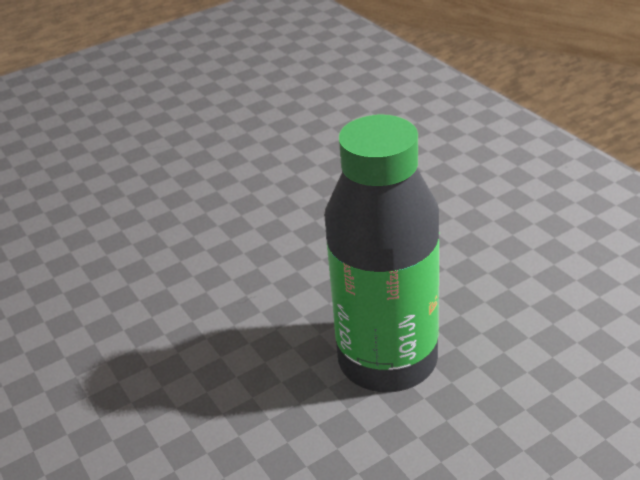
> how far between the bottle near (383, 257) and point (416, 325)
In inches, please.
1.7
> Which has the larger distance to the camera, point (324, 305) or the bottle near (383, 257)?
point (324, 305)
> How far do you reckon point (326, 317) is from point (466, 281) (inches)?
2.9
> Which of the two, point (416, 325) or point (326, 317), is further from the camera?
point (326, 317)
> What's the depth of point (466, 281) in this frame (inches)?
17.3
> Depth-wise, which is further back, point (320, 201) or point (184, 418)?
point (320, 201)
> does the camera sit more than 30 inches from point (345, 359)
no
